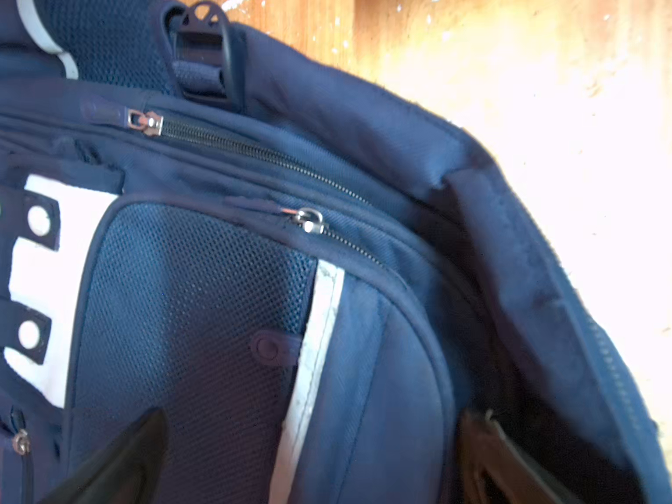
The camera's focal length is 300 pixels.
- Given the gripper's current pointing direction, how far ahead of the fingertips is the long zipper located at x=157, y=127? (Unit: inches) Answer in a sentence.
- Measured along the approach axis, the fingertips are short of the long zipper located at x=157, y=127 by 3.4 in.
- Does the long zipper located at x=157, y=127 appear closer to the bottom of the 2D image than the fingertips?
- No.
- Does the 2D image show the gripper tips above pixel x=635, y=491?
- Yes.
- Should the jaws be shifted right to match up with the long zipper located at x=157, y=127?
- no
